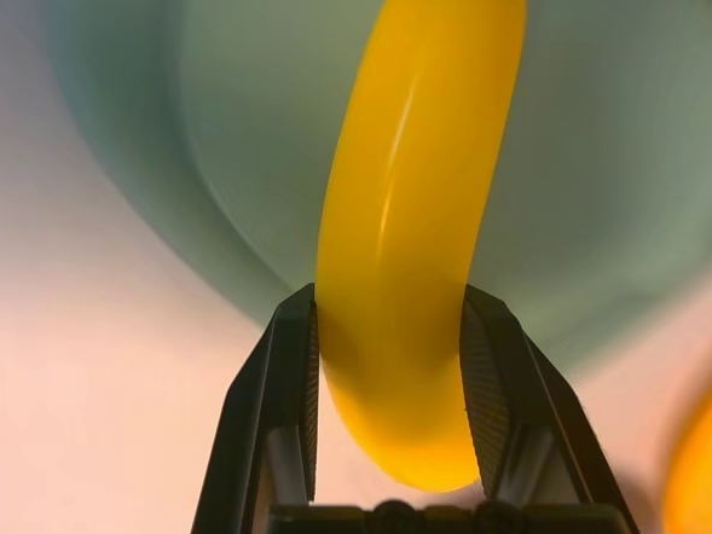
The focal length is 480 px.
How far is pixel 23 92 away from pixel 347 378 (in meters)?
0.11

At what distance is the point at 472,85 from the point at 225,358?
0.11 m

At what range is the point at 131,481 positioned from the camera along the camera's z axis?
0.17 meters

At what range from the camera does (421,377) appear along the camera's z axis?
12.2cm

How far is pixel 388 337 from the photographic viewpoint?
0.12 meters

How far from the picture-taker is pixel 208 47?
0.12 m

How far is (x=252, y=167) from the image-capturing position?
0.436 feet

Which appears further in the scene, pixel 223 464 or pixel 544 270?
pixel 544 270

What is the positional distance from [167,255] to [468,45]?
0.10 meters

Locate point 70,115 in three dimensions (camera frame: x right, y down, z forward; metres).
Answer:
(-0.073, -0.039, 0.119)

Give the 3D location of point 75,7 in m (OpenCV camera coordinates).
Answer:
(-0.066, -0.061, 0.111)

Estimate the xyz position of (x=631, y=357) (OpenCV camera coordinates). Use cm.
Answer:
(10.0, 3.3, 17.2)

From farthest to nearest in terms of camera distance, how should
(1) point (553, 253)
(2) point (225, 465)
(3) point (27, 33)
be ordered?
(1) point (553, 253) > (3) point (27, 33) > (2) point (225, 465)

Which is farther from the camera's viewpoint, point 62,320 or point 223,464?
point 62,320

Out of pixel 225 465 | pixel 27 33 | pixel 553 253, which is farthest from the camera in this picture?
pixel 553 253

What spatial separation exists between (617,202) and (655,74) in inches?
1.44

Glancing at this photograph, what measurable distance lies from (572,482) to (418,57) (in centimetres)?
8.3

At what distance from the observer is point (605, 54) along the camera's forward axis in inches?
5.00

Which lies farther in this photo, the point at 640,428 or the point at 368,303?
the point at 640,428

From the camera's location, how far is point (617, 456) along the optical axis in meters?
0.19

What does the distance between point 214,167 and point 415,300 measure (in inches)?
2.62

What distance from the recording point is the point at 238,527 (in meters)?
0.07

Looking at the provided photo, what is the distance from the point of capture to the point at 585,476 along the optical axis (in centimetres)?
7.5
